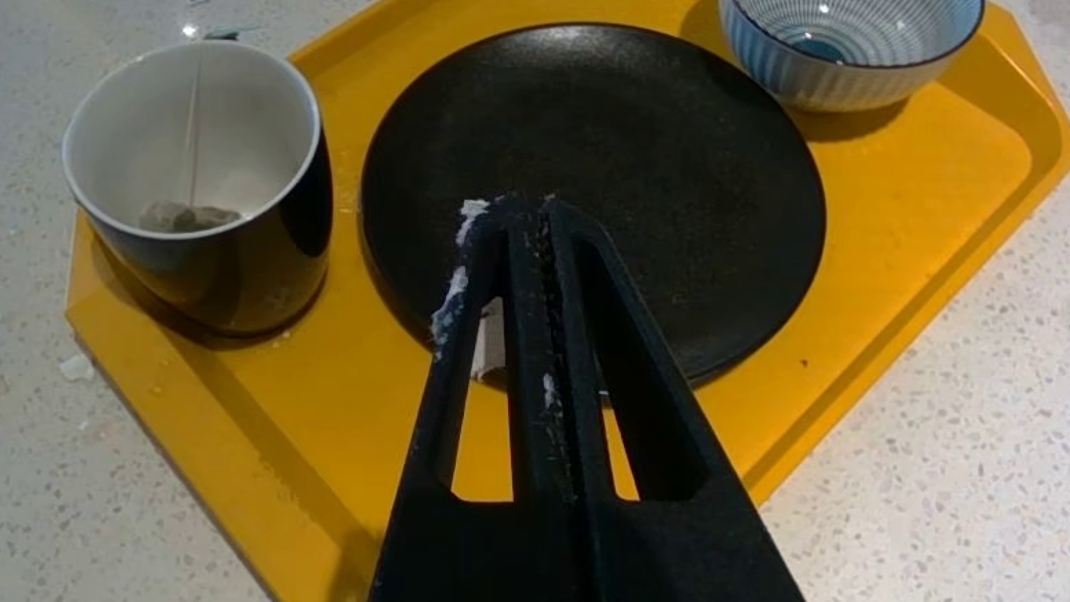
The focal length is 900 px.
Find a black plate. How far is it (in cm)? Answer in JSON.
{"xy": [595, 185], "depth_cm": 41.7}
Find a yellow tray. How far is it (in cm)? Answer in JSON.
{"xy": [926, 174], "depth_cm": 43.0}
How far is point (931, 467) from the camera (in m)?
0.35
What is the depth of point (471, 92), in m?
0.44
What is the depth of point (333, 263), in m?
0.40
